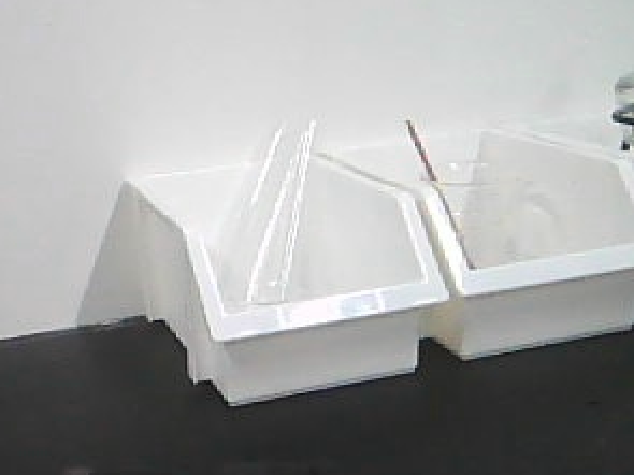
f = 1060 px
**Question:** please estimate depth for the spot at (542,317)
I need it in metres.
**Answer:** 0.709 m

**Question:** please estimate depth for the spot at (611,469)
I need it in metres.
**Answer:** 0.553 m

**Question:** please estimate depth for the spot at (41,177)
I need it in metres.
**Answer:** 0.776 m

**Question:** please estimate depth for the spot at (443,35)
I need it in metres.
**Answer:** 0.873 m

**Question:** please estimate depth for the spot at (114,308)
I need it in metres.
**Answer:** 0.818 m

